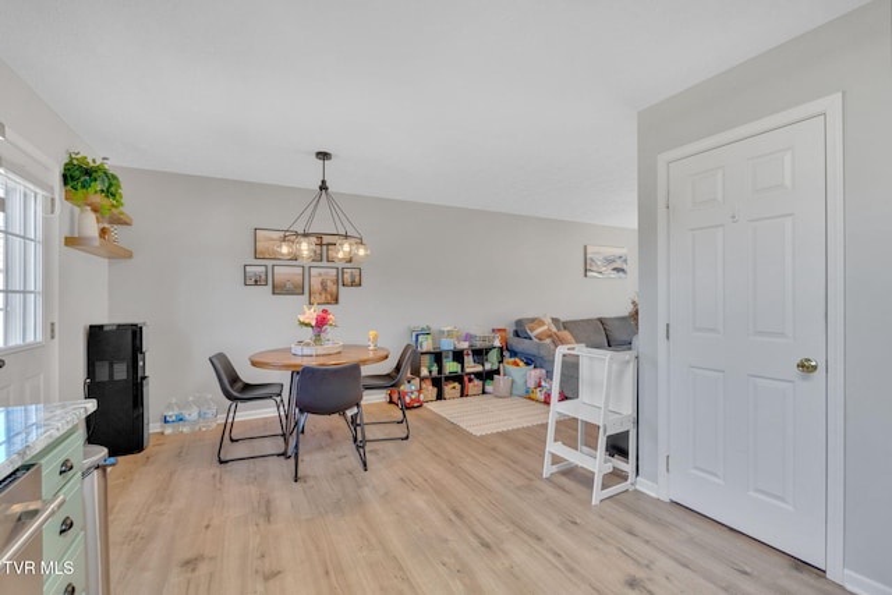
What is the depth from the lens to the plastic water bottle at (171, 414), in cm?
359.0
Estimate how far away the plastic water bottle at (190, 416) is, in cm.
364.6
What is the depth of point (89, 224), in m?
2.750
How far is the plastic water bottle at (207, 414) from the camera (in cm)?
370.5
